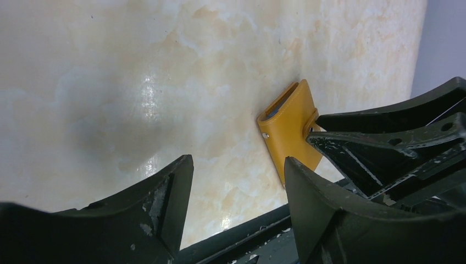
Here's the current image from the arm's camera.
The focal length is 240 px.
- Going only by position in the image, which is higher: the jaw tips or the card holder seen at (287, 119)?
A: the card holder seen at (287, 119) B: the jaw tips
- A
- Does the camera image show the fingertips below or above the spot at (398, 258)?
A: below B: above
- B
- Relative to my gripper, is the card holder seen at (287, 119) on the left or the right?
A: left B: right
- B
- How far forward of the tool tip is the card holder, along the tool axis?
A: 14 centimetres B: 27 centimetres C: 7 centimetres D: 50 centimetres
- C
